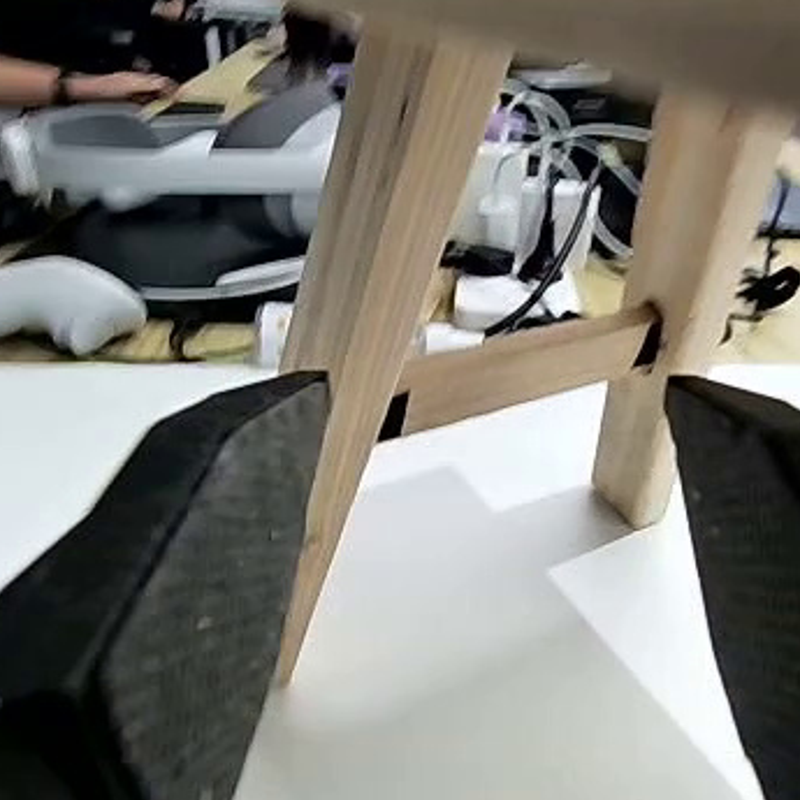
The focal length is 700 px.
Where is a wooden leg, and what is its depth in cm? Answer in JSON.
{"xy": [717, 151], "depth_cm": 23.8}
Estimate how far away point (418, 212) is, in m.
0.15
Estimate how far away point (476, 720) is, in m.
0.23
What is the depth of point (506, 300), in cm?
49.9
